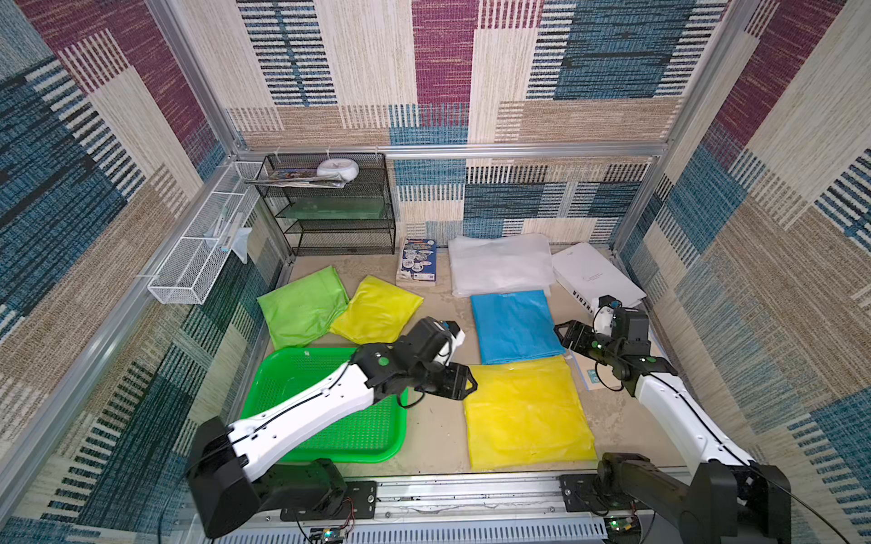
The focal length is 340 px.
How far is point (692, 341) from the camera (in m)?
0.911
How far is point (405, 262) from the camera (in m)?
1.150
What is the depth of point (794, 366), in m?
0.647
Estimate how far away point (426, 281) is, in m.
1.105
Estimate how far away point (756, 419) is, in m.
0.731
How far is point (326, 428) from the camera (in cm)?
48.4
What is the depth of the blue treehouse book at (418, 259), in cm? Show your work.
True size ≈ 12.3 cm
Edge pixels: (400, 259), (437, 259)
Apparent size = 437 − 400 = 37 px
Distance from the camera = focal length × true size ÷ apparent size = 340 × 12.3 ÷ 37 = 113.0 cm
